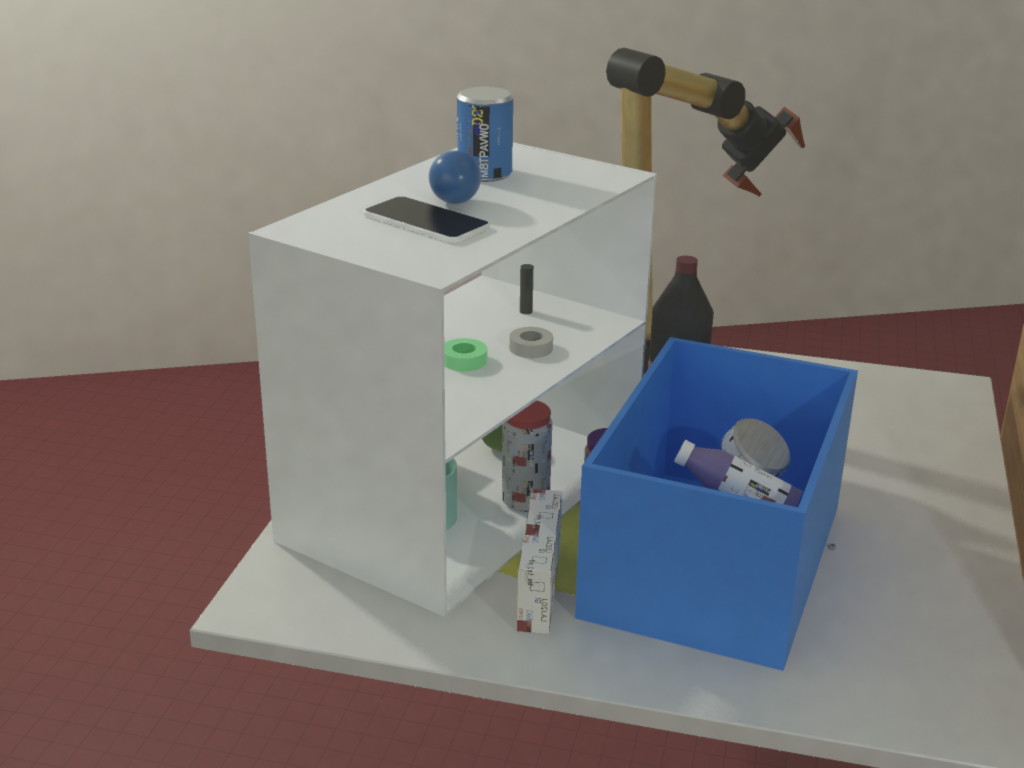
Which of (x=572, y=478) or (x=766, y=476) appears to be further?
(x=572, y=478)

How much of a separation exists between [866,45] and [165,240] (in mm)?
2176

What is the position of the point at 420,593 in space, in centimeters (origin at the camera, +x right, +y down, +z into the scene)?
(-11.4, 26.1, 166.6)

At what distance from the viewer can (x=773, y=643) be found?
1.564 metres

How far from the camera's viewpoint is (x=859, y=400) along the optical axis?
2.184 m

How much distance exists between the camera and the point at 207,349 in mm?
4076

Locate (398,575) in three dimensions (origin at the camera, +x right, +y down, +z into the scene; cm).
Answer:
(-14.2, 24.0, 167.7)

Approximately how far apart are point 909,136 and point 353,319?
3.118m

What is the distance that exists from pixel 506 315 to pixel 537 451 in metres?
0.222

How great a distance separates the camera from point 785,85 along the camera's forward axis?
406.1cm

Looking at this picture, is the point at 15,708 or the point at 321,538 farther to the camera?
the point at 15,708

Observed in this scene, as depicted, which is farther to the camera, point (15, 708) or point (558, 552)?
point (15, 708)

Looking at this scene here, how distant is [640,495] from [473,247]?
348 mm

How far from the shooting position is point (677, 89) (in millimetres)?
1920

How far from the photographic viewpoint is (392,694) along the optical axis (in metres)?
2.769

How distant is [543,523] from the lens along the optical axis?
167.7cm

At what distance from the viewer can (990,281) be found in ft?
14.879
